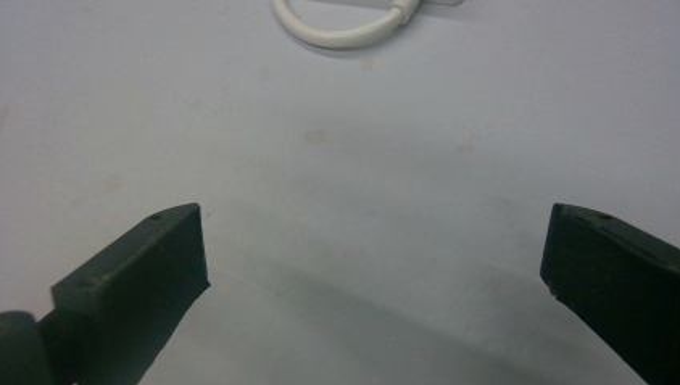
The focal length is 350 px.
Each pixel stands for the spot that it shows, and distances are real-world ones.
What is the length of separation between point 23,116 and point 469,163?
0.705ft

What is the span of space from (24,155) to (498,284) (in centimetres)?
21.2

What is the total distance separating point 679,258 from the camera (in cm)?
6.2

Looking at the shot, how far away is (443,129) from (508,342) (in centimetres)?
7.8

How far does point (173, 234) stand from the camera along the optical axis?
0.074 meters

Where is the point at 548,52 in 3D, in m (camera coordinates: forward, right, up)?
(0.145, 0.087, 0.058)

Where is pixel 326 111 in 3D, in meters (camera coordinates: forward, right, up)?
(0.149, -0.006, 0.034)

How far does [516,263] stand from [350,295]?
0.055 meters

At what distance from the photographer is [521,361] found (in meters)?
0.102

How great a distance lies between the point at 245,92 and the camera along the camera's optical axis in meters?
0.160

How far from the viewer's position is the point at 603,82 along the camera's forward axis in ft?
0.444

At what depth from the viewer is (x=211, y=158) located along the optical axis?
148 mm

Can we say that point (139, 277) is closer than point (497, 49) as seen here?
Yes

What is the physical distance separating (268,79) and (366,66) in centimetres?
4.6

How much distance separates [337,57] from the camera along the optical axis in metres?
0.161

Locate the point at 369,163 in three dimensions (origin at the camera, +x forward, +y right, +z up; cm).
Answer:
(13.6, 1.2, 1.1)

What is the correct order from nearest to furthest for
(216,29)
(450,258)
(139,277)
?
(139,277) → (450,258) → (216,29)

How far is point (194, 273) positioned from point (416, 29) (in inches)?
5.54

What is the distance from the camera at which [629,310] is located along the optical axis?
0.219 feet

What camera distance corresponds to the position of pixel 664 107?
128mm

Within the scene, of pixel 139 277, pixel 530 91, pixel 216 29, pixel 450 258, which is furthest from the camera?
pixel 216 29

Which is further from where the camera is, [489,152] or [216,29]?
[216,29]
